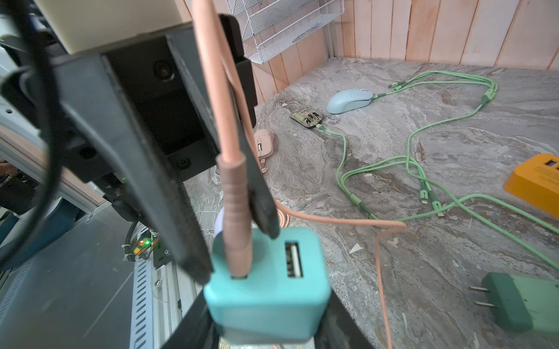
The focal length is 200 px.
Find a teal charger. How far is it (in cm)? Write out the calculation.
Position in the image: (266, 308)
Endpoints: (204, 287), (329, 284)
Size in pixels = sqrt((329 - 204)^2 + (287 - 284)^2) = 125 px
Actual size ≈ 4.2 cm
Depth = focal length * actual size / size in pixels = 200 * 4.2 / 125 = 6.7 cm
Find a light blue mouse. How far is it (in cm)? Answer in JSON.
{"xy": [350, 99], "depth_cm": 48.0}
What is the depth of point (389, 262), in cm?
25.1
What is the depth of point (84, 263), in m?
0.478
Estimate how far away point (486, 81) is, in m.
0.391
